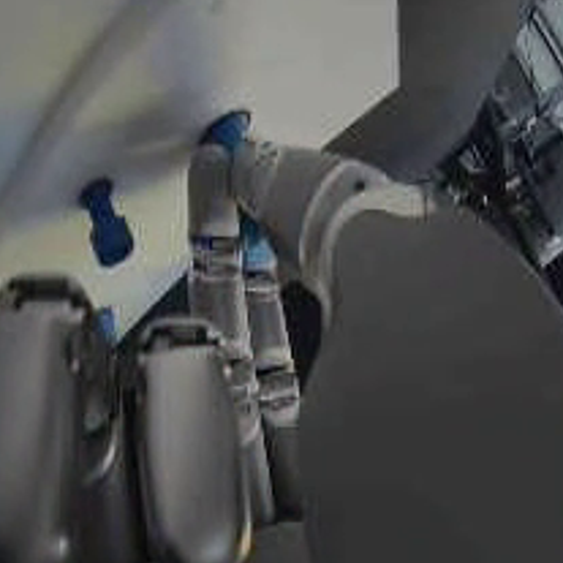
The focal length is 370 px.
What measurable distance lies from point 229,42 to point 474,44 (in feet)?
0.700

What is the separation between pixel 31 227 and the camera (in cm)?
10.5

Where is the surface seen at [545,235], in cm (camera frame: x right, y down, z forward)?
(103.1, -16.0, 119.1)

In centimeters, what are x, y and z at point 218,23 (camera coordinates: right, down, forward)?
(-1.9, -5.9, 9.5)

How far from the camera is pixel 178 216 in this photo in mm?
175

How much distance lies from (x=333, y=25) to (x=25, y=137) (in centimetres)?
10.8

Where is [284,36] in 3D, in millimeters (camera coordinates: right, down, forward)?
(-1, -68, 117)

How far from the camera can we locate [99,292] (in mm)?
183

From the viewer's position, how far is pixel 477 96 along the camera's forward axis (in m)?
0.355

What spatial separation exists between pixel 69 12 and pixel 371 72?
0.496ft

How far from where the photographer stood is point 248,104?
0.137m

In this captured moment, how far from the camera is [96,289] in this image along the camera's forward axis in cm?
17.9

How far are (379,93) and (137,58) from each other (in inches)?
6.33

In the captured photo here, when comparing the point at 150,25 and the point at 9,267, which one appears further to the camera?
the point at 9,267

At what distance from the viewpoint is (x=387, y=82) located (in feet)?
0.657

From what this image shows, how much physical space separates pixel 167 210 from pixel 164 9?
0.089 meters

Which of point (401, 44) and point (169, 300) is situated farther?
point (169, 300)

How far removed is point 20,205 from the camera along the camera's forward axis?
9.6 centimetres

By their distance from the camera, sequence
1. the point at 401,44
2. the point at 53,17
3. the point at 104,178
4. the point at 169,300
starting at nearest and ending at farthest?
the point at 53,17, the point at 104,178, the point at 401,44, the point at 169,300

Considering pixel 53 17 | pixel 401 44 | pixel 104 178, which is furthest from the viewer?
pixel 401 44

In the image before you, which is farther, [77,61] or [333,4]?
[333,4]

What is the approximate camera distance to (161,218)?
6.53 inches

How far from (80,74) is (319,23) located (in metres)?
0.083
